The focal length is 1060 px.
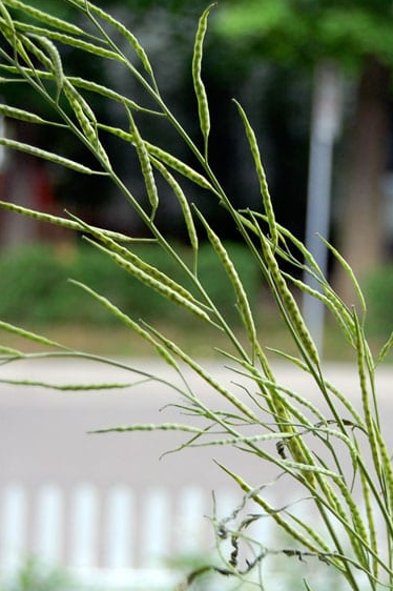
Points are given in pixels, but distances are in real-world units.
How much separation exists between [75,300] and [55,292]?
0.22 metres

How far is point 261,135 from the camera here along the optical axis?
466 inches

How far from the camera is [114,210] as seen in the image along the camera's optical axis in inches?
458

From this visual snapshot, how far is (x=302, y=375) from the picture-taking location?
6659 mm

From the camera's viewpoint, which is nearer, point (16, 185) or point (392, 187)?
point (16, 185)

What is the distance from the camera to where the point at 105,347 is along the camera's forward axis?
7.49 m

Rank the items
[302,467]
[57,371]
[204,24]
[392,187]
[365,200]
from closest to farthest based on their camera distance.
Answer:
[302,467], [204,24], [57,371], [365,200], [392,187]

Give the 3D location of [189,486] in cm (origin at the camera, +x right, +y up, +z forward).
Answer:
(-3, -78, 430)

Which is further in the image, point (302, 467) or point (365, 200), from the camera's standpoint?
point (365, 200)

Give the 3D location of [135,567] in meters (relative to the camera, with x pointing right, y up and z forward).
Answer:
(-0.17, -0.77, 2.95)

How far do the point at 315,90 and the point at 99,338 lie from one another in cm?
409

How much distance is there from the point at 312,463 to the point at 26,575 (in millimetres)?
1442

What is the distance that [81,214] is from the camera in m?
11.1

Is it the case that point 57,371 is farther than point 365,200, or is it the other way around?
point 365,200

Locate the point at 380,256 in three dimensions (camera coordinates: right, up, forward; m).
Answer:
(1.51, 0.32, 8.63)

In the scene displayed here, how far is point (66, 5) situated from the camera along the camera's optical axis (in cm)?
790

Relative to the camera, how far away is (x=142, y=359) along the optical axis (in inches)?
282

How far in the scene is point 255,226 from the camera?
65cm

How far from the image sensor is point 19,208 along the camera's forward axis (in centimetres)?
59

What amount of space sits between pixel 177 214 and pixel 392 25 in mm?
5075

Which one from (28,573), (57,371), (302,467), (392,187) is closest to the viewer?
(302,467)

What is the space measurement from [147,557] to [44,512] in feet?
1.21

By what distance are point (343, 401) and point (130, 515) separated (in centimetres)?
247
